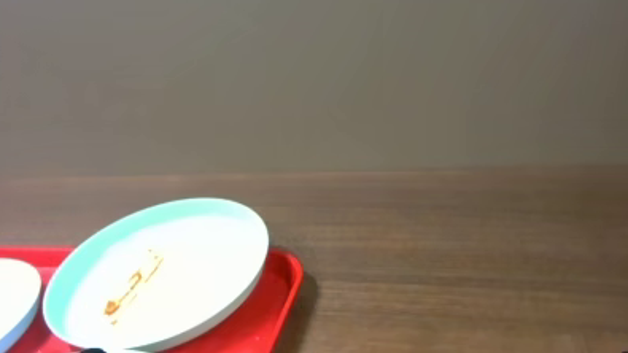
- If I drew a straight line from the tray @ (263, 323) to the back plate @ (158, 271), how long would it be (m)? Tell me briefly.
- It comes to 0.122 metres.
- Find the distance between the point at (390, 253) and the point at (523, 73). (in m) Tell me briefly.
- It's about 0.254 metres.
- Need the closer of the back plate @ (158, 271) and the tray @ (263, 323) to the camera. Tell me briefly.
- The tray is closest.
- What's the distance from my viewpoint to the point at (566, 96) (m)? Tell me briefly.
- Approximately 0.540 metres.
